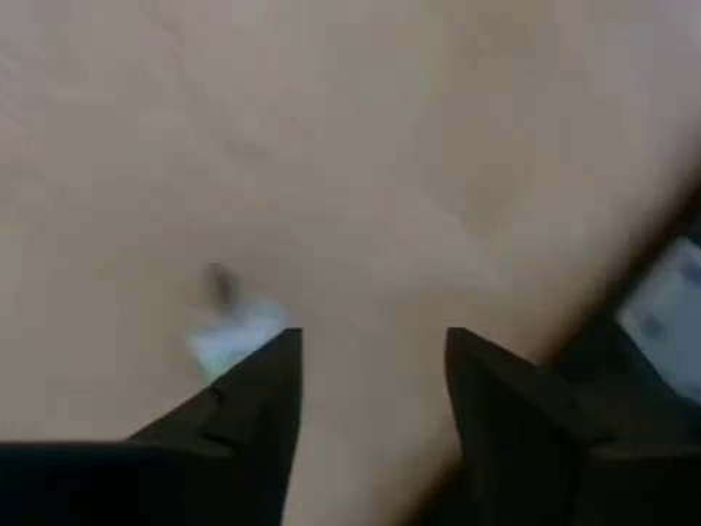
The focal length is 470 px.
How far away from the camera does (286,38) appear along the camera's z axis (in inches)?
6.42

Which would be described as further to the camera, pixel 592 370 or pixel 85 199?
pixel 592 370

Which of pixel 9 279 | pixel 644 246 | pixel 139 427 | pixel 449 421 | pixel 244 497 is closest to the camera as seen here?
pixel 244 497

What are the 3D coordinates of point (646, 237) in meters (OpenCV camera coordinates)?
(0.145, -0.013, 0.240)

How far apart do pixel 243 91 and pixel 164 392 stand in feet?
0.36

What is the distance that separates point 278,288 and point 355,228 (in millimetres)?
37

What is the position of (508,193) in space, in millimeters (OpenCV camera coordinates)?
(67, -30, 206)

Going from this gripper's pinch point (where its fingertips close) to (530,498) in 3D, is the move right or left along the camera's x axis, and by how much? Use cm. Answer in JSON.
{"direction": "right", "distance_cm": 2.1}

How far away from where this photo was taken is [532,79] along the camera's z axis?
20.2 cm

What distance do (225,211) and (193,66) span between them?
0.05m

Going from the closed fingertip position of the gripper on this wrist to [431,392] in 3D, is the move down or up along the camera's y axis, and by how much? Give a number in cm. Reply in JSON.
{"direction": "down", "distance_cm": 3.7}

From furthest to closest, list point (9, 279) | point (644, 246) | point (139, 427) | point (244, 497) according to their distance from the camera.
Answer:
point (644, 246)
point (139, 427)
point (9, 279)
point (244, 497)

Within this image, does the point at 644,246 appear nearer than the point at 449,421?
No

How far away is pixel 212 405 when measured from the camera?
0.07 meters

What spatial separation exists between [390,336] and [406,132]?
0.267 ft

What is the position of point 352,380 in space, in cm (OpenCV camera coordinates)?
(0.1, 4.8, 19.3)

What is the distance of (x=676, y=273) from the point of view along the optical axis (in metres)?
0.22

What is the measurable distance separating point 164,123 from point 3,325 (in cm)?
8.2

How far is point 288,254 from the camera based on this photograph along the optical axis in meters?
0.17

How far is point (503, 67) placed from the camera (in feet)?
0.64

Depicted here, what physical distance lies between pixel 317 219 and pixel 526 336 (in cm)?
11.5

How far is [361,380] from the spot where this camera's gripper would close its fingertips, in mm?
90

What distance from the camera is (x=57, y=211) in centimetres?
14.6

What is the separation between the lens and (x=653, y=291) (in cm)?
22.0

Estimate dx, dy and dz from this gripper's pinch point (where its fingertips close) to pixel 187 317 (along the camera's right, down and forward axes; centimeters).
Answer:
(-6.3, 0.0, 5.6)

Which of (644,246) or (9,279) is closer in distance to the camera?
(9,279)

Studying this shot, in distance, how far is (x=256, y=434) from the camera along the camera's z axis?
0.211ft
